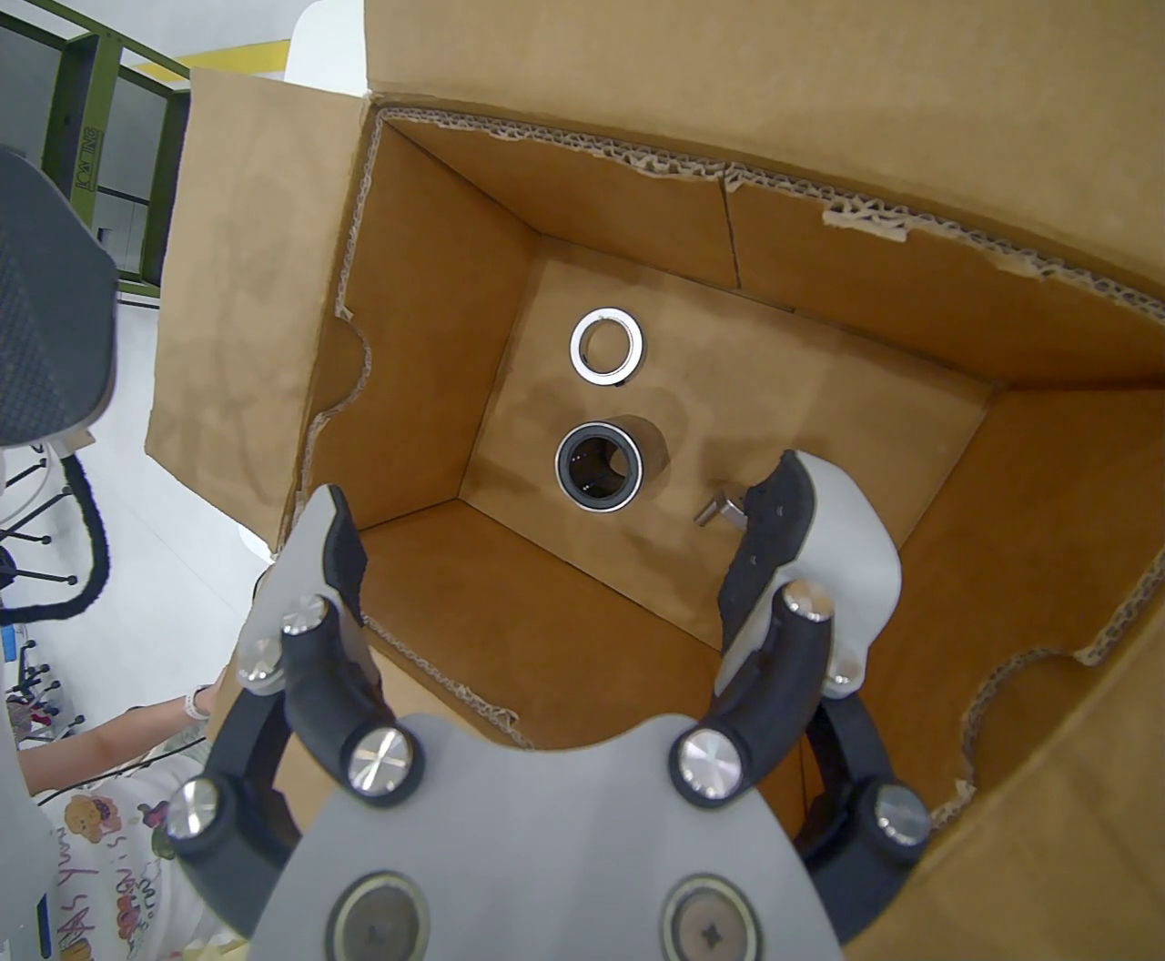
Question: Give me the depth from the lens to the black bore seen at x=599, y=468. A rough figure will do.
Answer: around 27cm

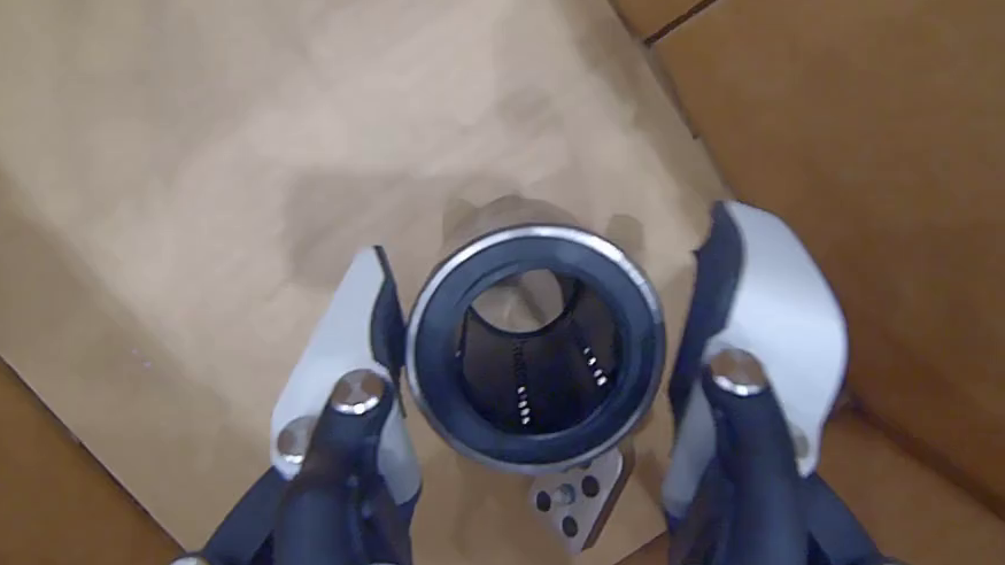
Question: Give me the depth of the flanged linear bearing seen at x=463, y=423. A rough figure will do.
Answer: around 10cm

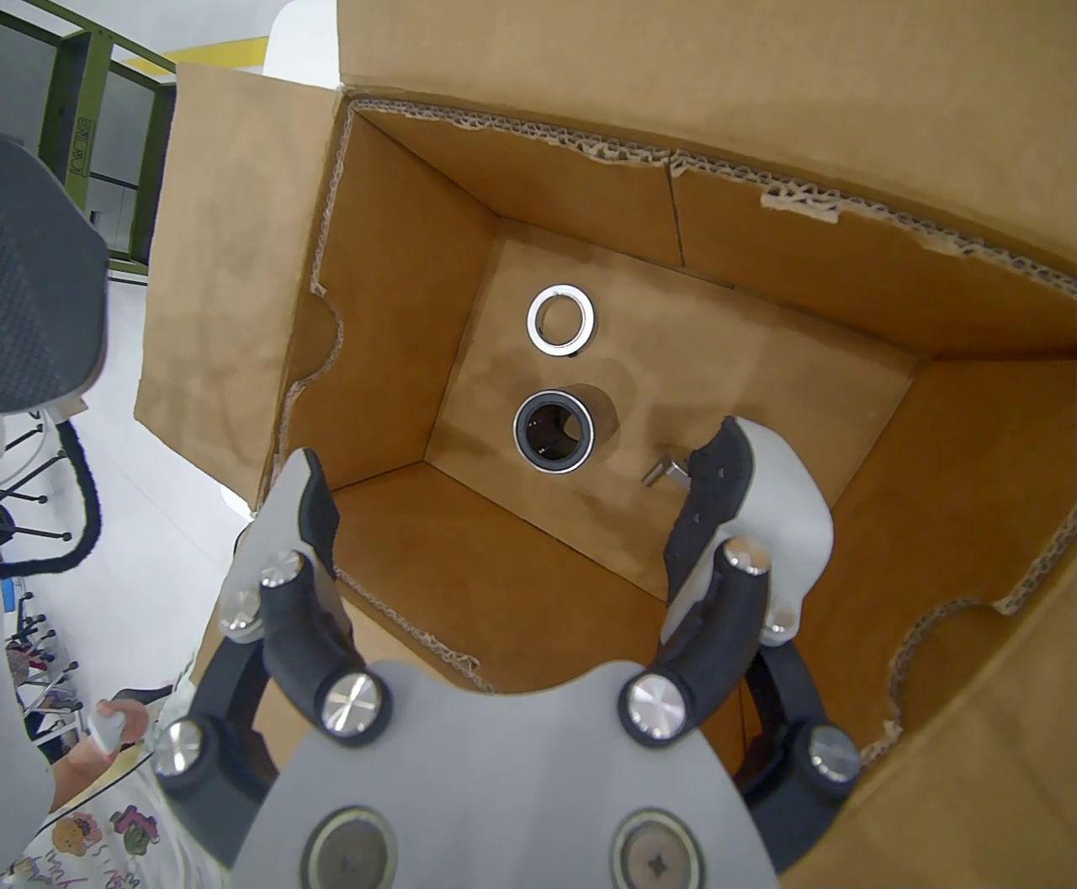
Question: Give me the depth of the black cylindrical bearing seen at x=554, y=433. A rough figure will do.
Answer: around 27cm

